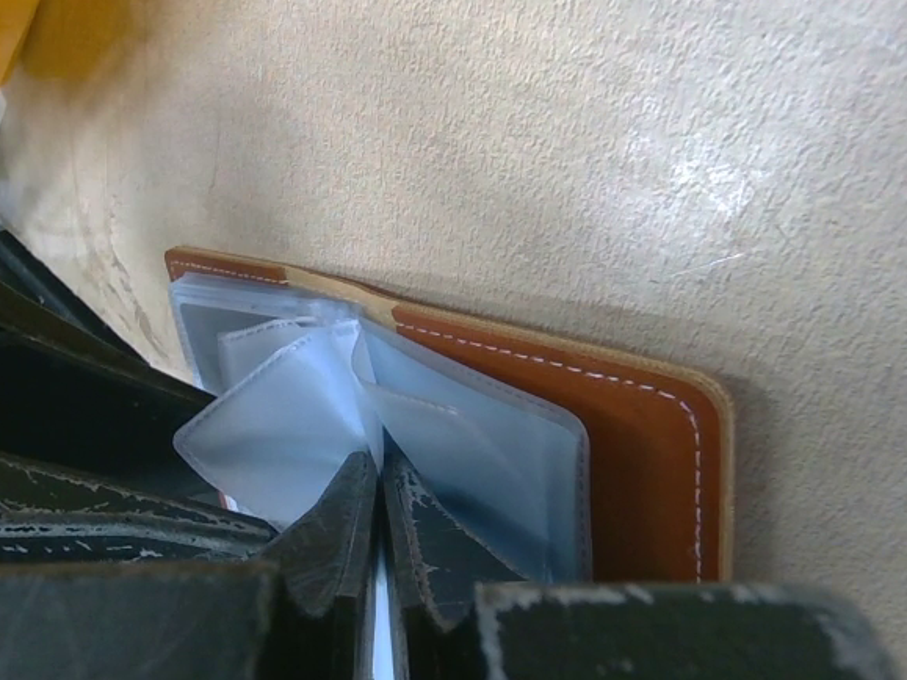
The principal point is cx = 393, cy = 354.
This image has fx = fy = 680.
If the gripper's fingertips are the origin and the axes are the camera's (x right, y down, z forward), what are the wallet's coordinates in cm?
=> 2.7, -1.4, -4.9
